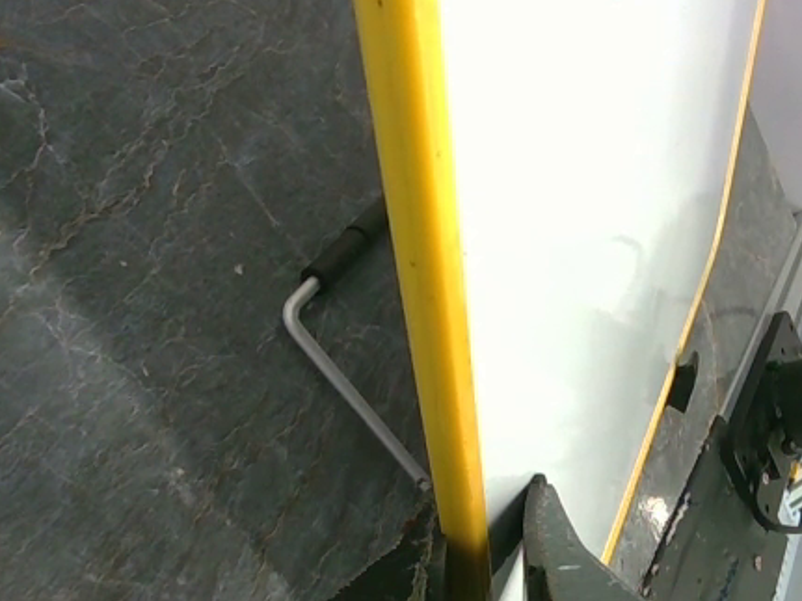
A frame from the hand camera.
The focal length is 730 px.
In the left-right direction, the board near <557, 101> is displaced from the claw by 1.1 centimetres to the right.
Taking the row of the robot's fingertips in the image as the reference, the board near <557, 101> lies above it.
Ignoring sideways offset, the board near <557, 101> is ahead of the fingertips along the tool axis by 1.7 centimetres.
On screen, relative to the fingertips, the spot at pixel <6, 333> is higher.
